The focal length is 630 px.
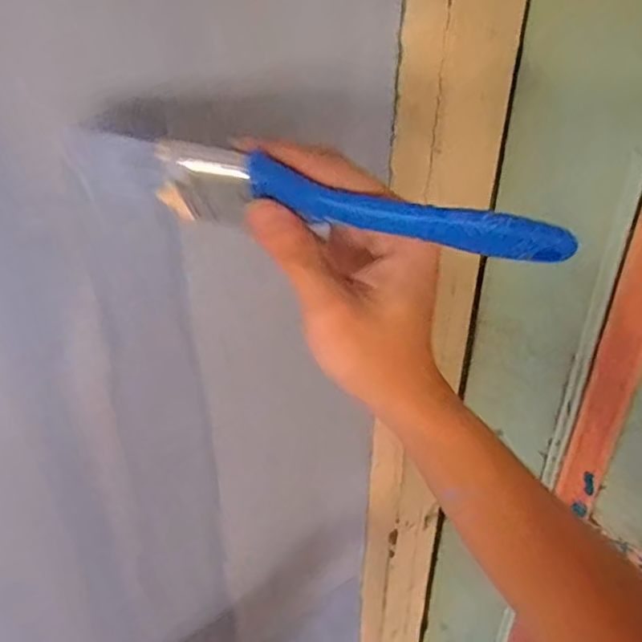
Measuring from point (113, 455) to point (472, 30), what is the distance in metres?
0.348

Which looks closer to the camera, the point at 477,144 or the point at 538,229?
the point at 538,229

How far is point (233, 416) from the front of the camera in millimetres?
448

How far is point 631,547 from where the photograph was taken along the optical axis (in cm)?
56.3

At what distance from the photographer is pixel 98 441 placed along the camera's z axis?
1.230ft

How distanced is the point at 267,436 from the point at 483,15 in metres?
0.326

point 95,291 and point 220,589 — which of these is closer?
point 95,291

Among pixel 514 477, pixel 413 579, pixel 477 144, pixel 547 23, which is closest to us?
pixel 514 477

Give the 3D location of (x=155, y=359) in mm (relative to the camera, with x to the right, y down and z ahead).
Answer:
(-100, 23, 378)

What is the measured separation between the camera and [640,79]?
0.394m

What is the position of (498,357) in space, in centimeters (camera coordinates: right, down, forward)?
(16.1, 3.3, 56.8)

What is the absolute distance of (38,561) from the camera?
379 mm

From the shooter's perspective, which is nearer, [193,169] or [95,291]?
[193,169]

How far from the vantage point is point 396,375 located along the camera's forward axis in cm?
27.4

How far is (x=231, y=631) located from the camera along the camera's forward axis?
0.566 m

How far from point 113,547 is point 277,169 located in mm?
310

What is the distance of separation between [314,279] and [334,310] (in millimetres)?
15

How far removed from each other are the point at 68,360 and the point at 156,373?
6.1cm

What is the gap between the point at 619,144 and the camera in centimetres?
42.3

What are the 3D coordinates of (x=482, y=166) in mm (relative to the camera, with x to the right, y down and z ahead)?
(122, -117, 474)

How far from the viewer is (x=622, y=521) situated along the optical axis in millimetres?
557

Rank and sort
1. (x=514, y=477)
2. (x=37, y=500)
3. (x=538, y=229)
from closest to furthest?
(x=538, y=229) → (x=514, y=477) → (x=37, y=500)

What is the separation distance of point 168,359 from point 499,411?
337 millimetres
